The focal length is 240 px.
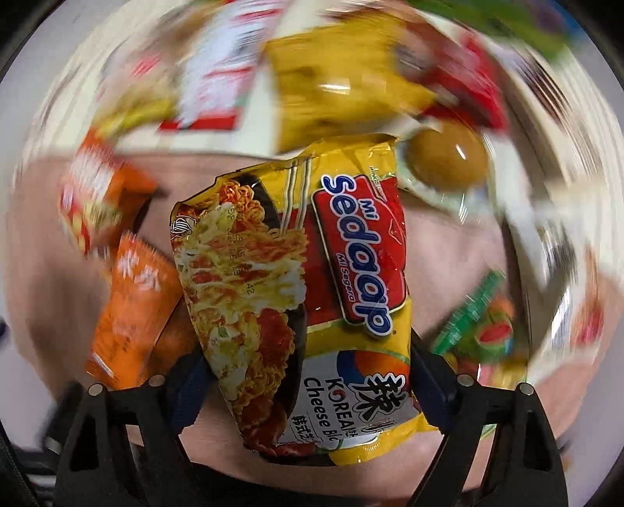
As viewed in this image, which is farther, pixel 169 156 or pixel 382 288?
pixel 169 156

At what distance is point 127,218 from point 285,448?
164 mm

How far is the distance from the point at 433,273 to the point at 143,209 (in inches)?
7.81

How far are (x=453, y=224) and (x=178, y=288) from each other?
17.2 centimetres

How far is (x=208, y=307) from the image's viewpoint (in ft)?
0.273

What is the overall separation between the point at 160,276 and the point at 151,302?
1.8 centimetres

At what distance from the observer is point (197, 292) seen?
0.276 ft

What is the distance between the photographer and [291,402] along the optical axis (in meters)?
0.078

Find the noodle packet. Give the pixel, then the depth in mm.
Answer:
(308, 296), 79 mm

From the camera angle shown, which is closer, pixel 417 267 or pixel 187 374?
pixel 187 374

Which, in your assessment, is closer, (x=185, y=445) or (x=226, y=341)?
(x=226, y=341)

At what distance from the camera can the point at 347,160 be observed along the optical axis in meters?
0.083

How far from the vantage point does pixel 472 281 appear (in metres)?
0.129

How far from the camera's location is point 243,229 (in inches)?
3.35

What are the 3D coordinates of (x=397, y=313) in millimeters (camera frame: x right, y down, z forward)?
(29, 16, 76)

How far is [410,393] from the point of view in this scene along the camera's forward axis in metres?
0.075

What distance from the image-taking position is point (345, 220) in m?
0.080

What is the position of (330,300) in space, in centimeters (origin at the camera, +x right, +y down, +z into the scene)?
(0.7, 1.1, 7.8)
